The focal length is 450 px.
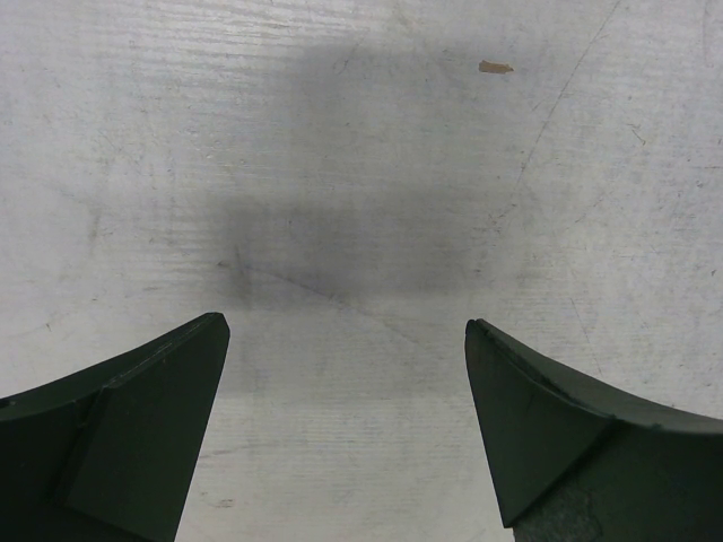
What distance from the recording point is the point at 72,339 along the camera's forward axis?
18.1 centimetres

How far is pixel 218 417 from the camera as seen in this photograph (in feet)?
0.667

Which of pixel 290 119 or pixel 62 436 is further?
pixel 290 119

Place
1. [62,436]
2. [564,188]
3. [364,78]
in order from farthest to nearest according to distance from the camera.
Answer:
[564,188]
[364,78]
[62,436]

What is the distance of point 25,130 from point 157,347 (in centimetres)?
10.0

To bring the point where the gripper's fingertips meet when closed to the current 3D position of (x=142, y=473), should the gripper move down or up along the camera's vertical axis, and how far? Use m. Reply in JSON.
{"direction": "down", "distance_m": 0.025}

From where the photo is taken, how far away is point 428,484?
0.234m

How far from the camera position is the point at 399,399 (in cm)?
20.9

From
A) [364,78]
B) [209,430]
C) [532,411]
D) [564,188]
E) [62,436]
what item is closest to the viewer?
[62,436]

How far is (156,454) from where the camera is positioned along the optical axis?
0.331 ft

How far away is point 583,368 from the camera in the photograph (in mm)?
212

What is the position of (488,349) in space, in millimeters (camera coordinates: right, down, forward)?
(36, 20, 122)

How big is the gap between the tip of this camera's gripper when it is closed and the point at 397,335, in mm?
51

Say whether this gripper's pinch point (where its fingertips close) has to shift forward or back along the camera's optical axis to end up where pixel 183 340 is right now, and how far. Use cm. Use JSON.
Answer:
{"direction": "back", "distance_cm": 3.3}

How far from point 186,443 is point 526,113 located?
0.157m

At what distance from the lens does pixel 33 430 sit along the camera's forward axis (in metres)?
0.063

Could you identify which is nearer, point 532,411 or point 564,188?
point 532,411

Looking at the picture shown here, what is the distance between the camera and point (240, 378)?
196 millimetres

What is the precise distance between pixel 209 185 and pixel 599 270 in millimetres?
165

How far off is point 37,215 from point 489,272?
0.576ft

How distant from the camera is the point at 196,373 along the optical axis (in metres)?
0.124

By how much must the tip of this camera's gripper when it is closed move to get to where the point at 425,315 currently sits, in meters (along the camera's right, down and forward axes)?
(0.034, 0.000, 0.043)

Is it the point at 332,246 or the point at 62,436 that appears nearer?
the point at 62,436

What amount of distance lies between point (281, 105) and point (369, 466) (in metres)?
0.174

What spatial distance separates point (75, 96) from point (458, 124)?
0.433ft

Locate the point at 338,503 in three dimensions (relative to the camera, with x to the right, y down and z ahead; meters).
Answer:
(-0.011, 0.120, 0.233)

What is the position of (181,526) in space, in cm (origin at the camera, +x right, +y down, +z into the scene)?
(-9.3, 13.1, 22.9)
